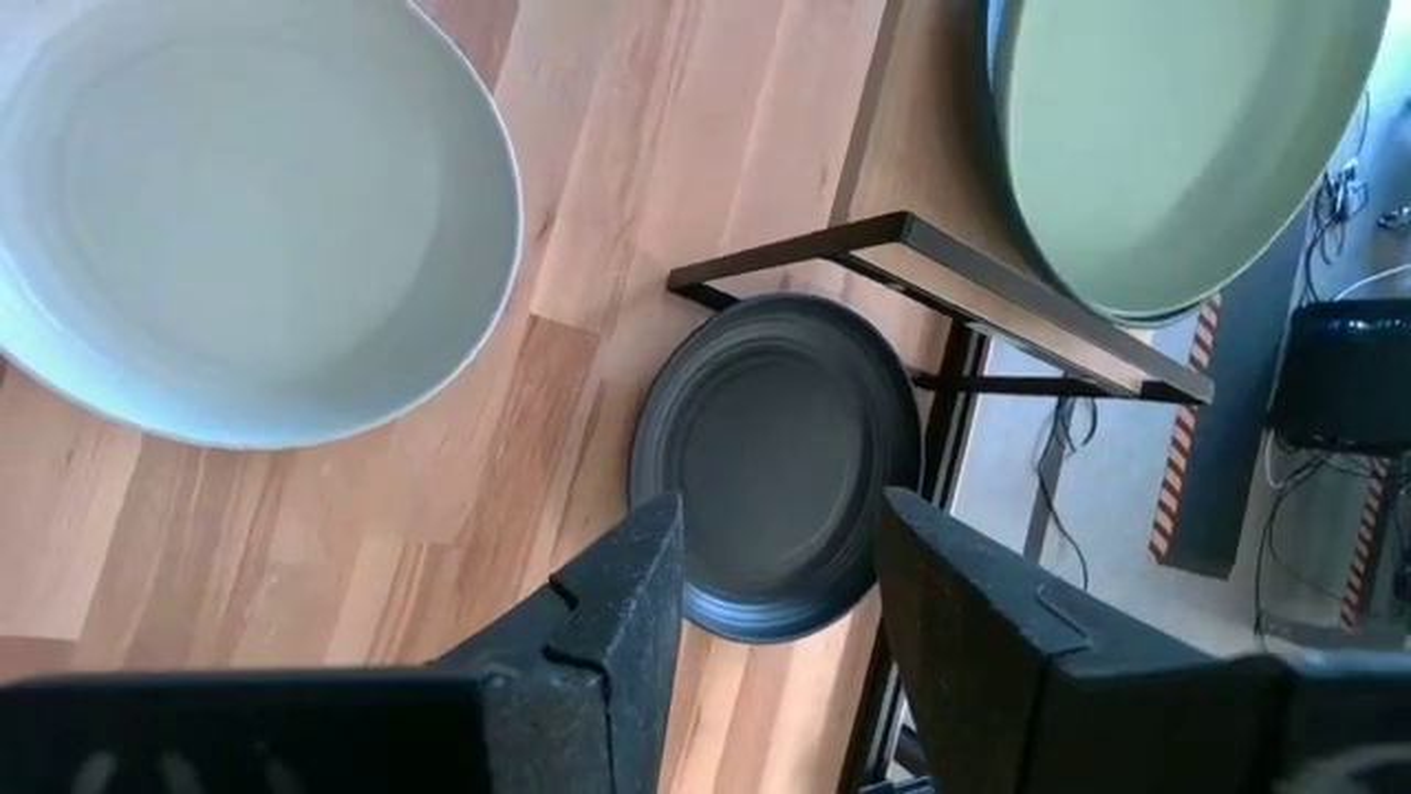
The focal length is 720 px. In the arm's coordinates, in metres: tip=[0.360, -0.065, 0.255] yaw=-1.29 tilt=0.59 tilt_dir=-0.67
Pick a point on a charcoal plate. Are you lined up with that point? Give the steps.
Charcoal plate: pixel (772, 466)
Going straight down, the gripper lands at: (475, 419)
Error right in the picture ≈ 0.167 m
Error up in the picture ≈ -0.031 m
Picture right, in the arm's axes = (cos(yaw), sin(yaw)) = (cos(-1.29), sin(-1.29)) = (0.277, -0.961)
Picture up, in the arm's axes = (-sin(yaw), cos(yaw)) = (0.961, 0.277)
Move = error right * picture right + error up * picture up = 0.167 * (0.277, -0.961) + (-0.031) * (0.961, 0.277) = (0.016, -0.169) m
Goal = tip + move = (0.360, -0.065) + (0.016, -0.169) = (0.376, -0.234) m
Length of the move = sqrt(0.016^2 + (-0.169)^2) = 0.170 m
Lined up (within 0.02 m)? 0.170 >= 0.02, so no
